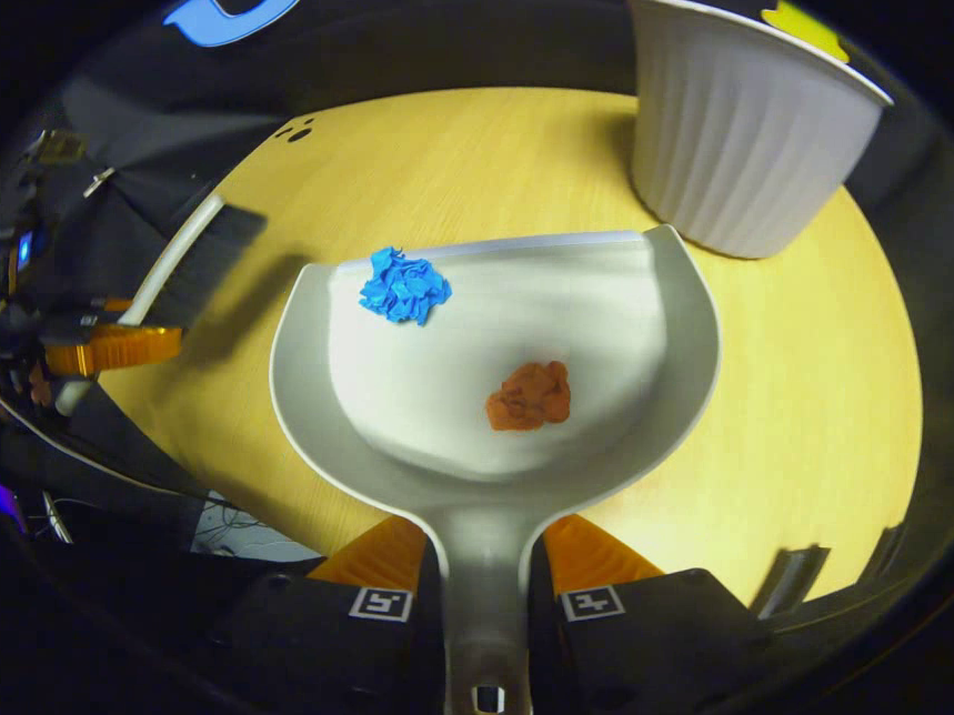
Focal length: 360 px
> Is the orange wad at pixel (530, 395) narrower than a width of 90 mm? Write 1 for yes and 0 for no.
1
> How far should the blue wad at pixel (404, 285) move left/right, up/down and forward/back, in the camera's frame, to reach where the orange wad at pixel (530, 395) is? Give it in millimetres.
62 mm to the right, 61 mm down and 20 mm back
